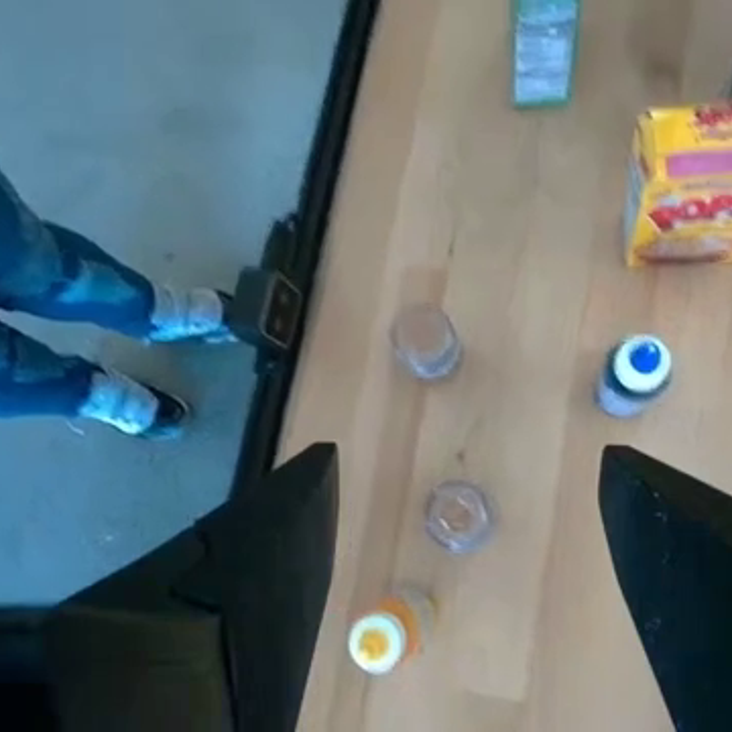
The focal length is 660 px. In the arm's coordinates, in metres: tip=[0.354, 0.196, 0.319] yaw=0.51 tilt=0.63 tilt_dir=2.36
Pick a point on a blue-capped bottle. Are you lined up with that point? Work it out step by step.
Blue-capped bottle: pixel (635, 375)
Spot straight below the gripper: (531, 511)
Offset right in the image: about 0.057 m
Offset up in the image: about 0.065 m
Image right, in the arm's axes = (cos(yaw), sin(yaw)) = (cos(0.51), sin(0.51)) = (0.873, 0.488)
Image up, in the arm's axes = (-sin(yaw), cos(yaw)) = (-0.488, 0.873)
Move = offset right * image right + offset up * image up = 0.057 * (0.873, 0.488) + 0.065 * (-0.488, 0.873) = (0.018, 0.085) m
Target = tip + move = (0.354, 0.196) + (0.018, 0.085) = (0.372, 0.281) m
Length of the move = sqrt(0.018^2 + 0.085^2) = 0.087 m
Lined up (within 0.02 m)? 0.087 >= 0.02, so no
